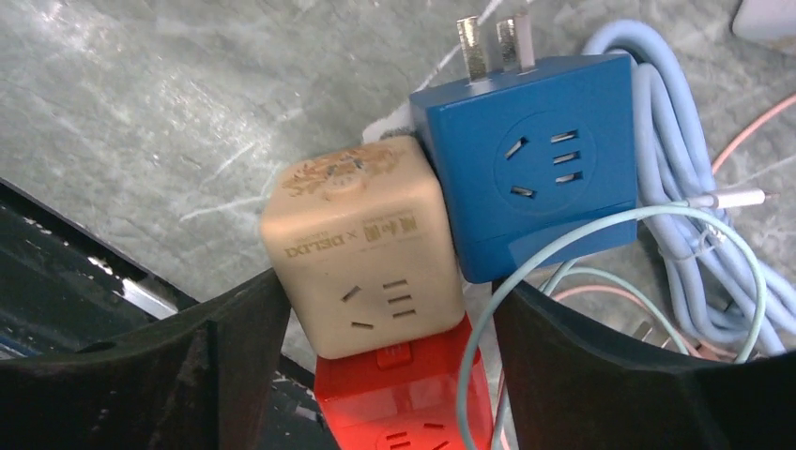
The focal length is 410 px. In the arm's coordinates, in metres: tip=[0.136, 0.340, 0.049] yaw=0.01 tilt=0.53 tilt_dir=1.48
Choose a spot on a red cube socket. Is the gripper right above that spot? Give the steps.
Red cube socket: pixel (385, 389)
Where the gripper would land: (389, 274)
Offset right in the picture ≈ -0.002 m
Offset up in the picture ≈ -0.030 m
Picture right, in the arm's axes = (cos(yaw), sin(yaw)) = (cos(0.01), sin(0.01)) = (1.000, 0.010)
Picture up, in the arm's axes = (-sin(yaw), cos(yaw)) = (-0.010, 1.000)
Move = offset right × picture right + offset up × picture up = -0.002 × (1.000, 0.010) + (-0.030) × (-0.010, 1.000) = (-0.002, -0.030) m
Goal = tip + move = (0.136, 0.340) + (-0.002, -0.030) = (0.134, 0.310) m
Distance to move = √((-0.002)² + (-0.030)²) = 0.030 m
Lined up (within 0.02 m)? 0.030 ≥ 0.02, so no
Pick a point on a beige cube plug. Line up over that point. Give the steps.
Beige cube plug: pixel (355, 230)
Where the gripper would land: (389, 274)
Offset right in the picture ≈ -0.010 m
Offset up in the picture ≈ 0.027 m
Picture right, in the arm's axes = (cos(yaw), sin(yaw)) = (cos(0.01), sin(0.01)) = (1.000, 0.010)
Picture up, in the arm's axes = (-sin(yaw), cos(yaw)) = (-0.010, 1.000)
Move = offset right × picture right + offset up × picture up = -0.010 × (1.000, 0.010) + 0.027 × (-0.010, 1.000) = (-0.010, 0.027) m
Goal = tip + move = (0.136, 0.340) + (-0.010, 0.027) = (0.126, 0.367) m
Distance to move = √((-0.010)² + 0.027²) = 0.029 m
Lined up to begin with (within 0.02 m)? 0.029 ≥ 0.02, so no
